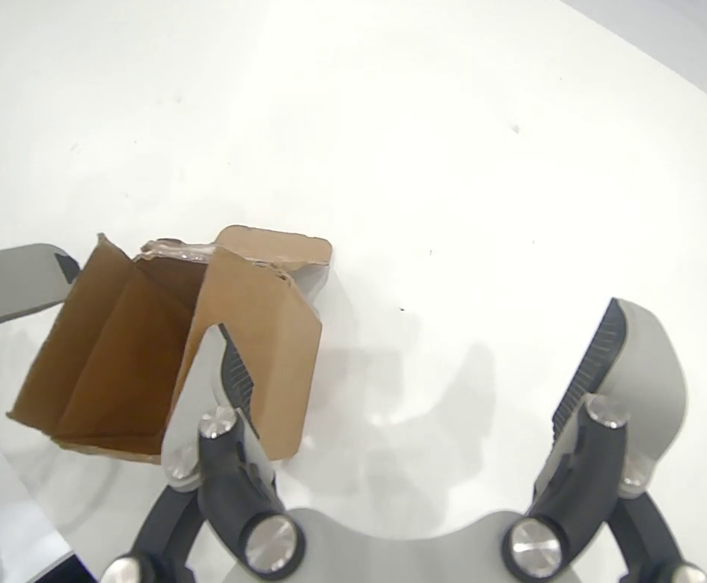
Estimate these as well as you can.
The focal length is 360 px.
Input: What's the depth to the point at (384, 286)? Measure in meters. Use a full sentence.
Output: The range from the camera to the point at (384, 286) is 0.244 meters.
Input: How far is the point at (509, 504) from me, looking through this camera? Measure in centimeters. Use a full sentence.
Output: The point at (509, 504) lies at roughly 19.3 centimeters from the camera.
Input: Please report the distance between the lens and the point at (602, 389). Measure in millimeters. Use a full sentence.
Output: Relative to the camera, the point at (602, 389) sits at a depth of 69 millimeters.
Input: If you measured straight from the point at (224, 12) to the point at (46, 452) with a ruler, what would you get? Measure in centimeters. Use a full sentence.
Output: distance from the point at (224, 12) to the point at (46, 452) is roughly 38.7 centimeters
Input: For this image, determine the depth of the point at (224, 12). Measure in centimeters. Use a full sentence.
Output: Along the camera's viewing axis, the point at (224, 12) is 34.4 centimeters out.
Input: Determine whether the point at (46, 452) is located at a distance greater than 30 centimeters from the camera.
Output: no
